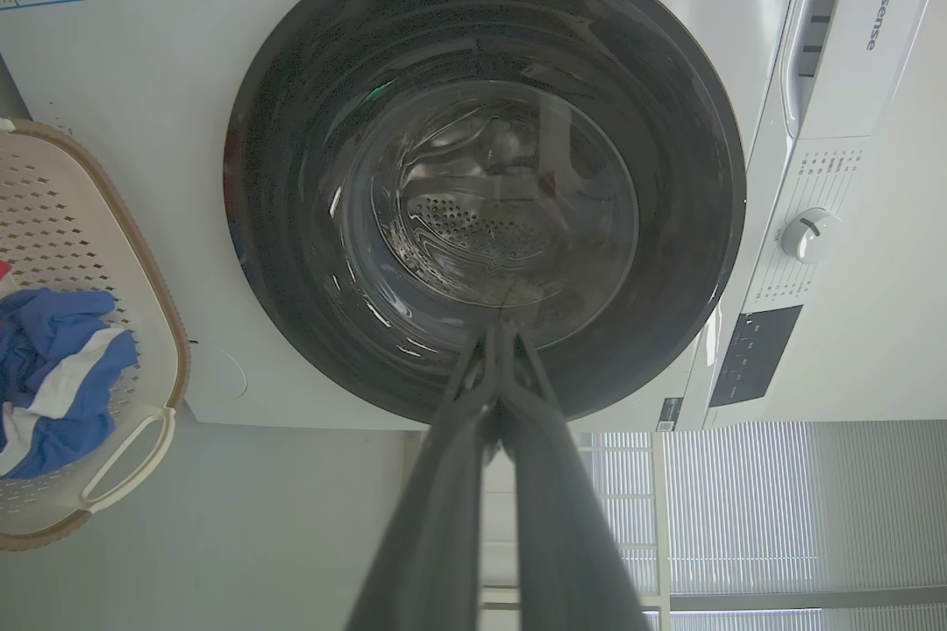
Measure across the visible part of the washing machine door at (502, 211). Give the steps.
Real span: about 49.4 cm
Edges: (227, 211), (744, 211)
Apparent span = 744 - 227 = 517 px
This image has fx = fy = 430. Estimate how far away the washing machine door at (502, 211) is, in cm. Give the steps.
Distance = focal length * real span / apparent span = 430 * 49.4 / 517 = 41.1 cm
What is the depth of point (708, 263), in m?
0.430
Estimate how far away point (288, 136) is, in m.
0.382
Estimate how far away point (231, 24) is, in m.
0.356
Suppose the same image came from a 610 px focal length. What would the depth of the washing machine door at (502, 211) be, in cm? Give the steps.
Distance = focal length * real span / apparent span = 610 * 49.4 / 517 = 58.3 cm
